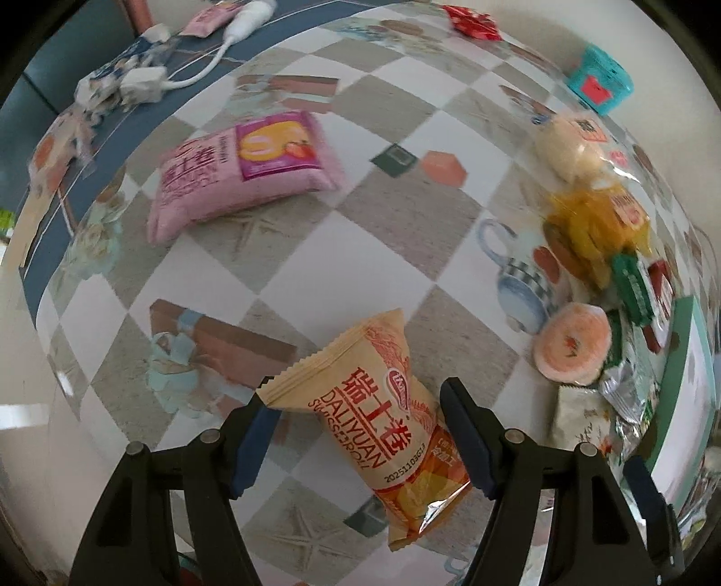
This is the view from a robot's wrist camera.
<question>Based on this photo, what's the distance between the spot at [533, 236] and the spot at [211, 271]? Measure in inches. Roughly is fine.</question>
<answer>~8 in</answer>
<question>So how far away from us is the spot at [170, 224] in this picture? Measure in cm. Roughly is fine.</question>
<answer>11 cm.</answer>
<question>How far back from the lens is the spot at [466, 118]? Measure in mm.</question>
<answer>It's about 162 mm away.</answer>
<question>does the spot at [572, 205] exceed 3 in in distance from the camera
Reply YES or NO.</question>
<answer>YES</answer>
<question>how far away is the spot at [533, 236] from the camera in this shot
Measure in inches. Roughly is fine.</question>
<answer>Somewhere near 6 in.</answer>
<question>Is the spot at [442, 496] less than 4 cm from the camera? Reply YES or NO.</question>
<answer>NO</answer>
